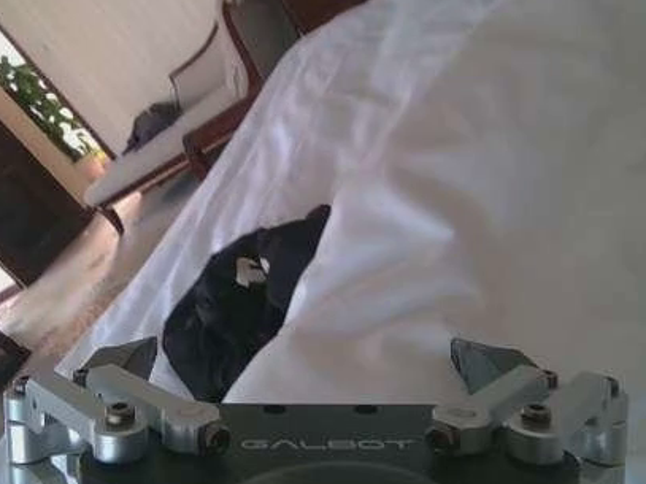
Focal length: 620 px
Say whether the spot at pixel <253, 0> sits closer to the lens than the spot at pixel <69, 251> does. Format: JSON
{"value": true}
Work out how far the spot at pixel <389, 81> is from the camera's viewpoint. Use m. Format: JSON
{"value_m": 1.03}
What is the distance between the camera and the spot at pixel <10, 197>, in m? Format: JSON
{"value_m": 4.90}
At what distance from the camera does the spot at pixel <227, 275> appear, in m? Format: JSON
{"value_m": 0.66}
Compute the depth of the spot at pixel <224, 10> in camera coordinates. Use m. Format: JSON
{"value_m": 3.07}
Work out how far the spot at pixel <253, 0> is from the spot at pixel <389, 81>. Use m. Format: JSON
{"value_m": 2.41}
Please tell me the depth of the spot at pixel <37, 165> as seen from the camera. Use m. Format: JSON
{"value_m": 5.14}
